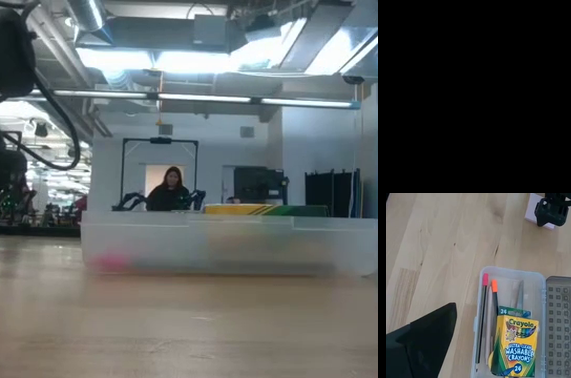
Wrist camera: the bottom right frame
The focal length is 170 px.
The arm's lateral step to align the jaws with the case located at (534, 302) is 6.3 centimetres to the right.
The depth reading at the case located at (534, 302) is 34.7 centimetres.
